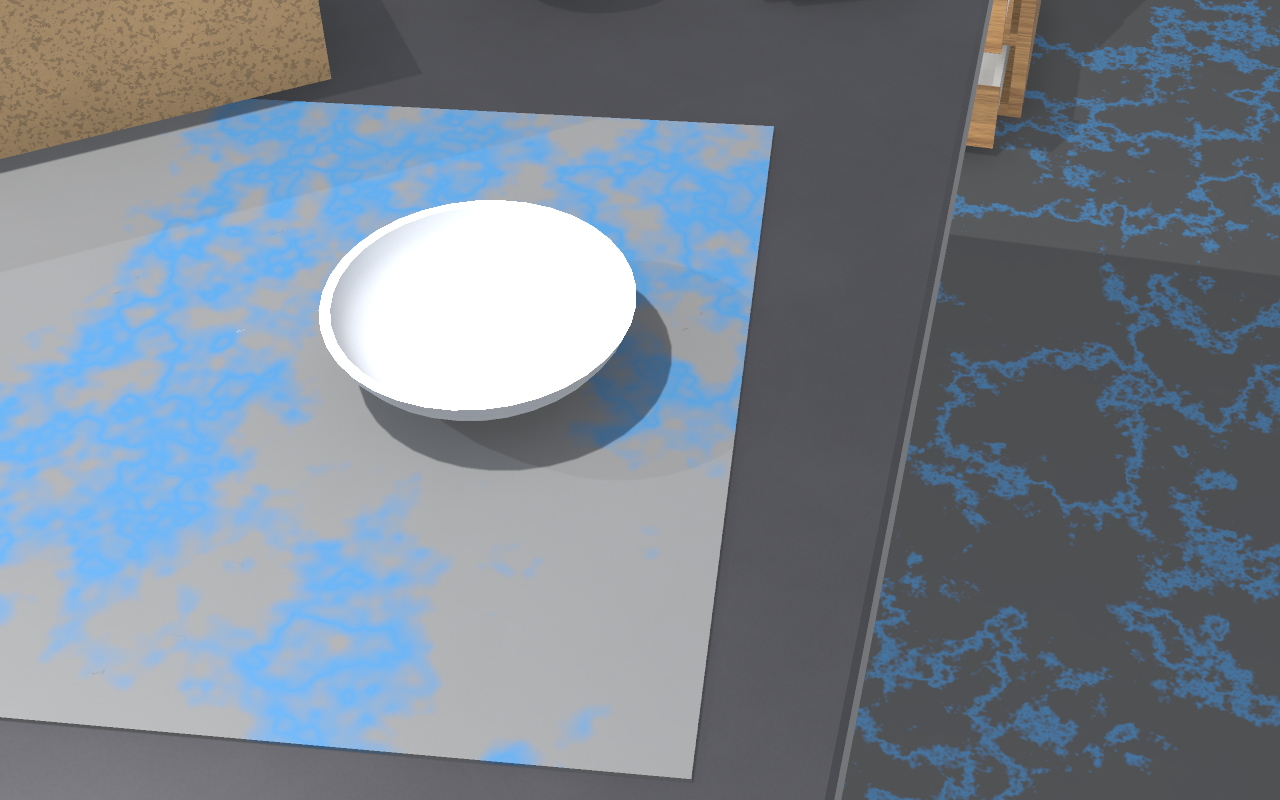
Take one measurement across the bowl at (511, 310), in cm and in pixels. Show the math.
Actual size: about 8.5 cm
Endpoints: (319, 310), (634, 310)
Size in the image = 634 - 319 = 315 px
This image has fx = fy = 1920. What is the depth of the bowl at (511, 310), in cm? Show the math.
Distance from the camera = focal length * actual size / size in the image = 1920 * 8.5 / 315 = 51.8 cm
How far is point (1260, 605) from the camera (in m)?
1.64
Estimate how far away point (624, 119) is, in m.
0.61
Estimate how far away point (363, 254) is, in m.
0.53
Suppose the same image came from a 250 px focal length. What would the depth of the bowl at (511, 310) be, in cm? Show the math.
Distance from the camera = focal length * actual size / size in the image = 250 * 8.5 / 315 = 6.7 cm
